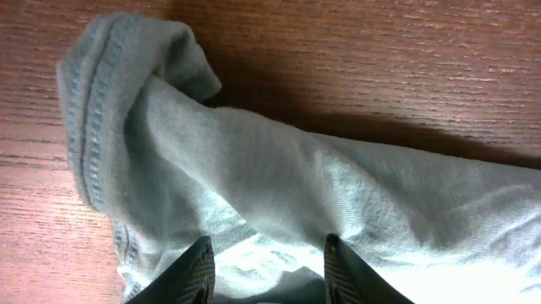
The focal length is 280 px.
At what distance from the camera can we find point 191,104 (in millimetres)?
85

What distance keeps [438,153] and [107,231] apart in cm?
15.4

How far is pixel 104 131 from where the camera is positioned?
0.262 ft

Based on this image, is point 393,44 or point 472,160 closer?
point 393,44

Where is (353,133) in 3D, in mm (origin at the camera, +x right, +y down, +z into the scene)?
(32, -7, 108)

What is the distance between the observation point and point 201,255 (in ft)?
0.262

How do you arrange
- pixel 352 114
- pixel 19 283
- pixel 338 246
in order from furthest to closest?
pixel 19 283
pixel 352 114
pixel 338 246

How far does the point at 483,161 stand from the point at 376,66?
0.065 m

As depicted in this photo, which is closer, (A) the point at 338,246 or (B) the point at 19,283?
(A) the point at 338,246

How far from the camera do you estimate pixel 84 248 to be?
0.136 meters

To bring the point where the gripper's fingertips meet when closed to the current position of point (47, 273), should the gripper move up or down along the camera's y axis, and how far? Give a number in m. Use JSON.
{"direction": "down", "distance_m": 0.030}

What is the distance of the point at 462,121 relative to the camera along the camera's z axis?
0.106 meters

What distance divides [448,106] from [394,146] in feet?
0.079

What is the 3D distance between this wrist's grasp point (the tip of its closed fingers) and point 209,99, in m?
0.058

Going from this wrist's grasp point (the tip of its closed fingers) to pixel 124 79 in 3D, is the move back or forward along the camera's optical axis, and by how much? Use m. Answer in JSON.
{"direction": "back", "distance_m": 0.018}

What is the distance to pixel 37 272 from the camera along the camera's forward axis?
143mm

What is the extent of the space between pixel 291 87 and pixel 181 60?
0.038 m

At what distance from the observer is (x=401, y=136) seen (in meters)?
0.109

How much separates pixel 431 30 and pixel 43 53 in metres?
0.132

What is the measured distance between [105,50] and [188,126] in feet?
0.100

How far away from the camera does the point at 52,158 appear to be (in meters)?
0.112

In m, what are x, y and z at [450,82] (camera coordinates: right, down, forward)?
(0.065, -0.026, 0.099)

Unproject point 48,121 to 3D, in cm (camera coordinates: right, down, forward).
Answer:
(-8.6, -1.2, 10.4)

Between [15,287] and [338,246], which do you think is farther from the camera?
[15,287]

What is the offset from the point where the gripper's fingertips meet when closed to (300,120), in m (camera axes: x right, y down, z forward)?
(0.012, -0.046, 0.010)

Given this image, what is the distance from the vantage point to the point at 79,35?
0.090 metres

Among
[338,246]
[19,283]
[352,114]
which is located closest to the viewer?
[338,246]
